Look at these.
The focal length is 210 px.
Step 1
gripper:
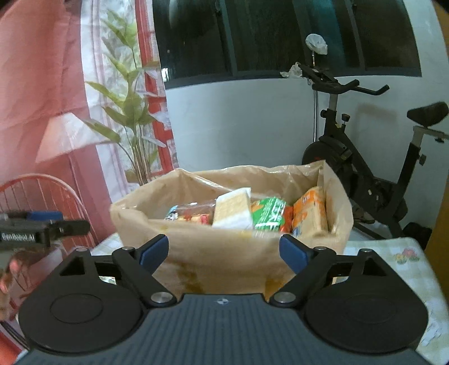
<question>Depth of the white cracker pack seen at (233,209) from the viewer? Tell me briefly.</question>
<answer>26.4 cm or so.</answer>
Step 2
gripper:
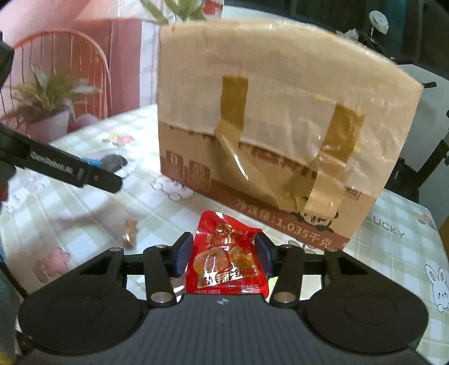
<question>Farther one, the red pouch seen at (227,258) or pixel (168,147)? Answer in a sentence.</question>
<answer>I think pixel (168,147).</answer>
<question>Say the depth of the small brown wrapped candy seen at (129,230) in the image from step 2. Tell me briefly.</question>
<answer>Estimated at 22.9 cm.</answer>
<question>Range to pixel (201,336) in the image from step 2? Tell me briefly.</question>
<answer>Looks like 4.1 cm.</answer>
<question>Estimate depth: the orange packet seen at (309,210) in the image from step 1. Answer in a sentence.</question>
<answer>I'd say 24.0 cm.</answer>
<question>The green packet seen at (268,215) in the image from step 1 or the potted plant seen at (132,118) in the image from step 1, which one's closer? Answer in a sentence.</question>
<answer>The green packet is closest.</answer>
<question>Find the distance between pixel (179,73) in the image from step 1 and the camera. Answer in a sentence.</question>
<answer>It's 121.8 cm away.</answer>
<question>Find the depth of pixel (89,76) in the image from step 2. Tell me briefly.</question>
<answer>Approximately 44.1 cm.</answer>
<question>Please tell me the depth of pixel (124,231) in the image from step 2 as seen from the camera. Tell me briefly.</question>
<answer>Roughly 22.6 cm from the viewpoint.</answer>
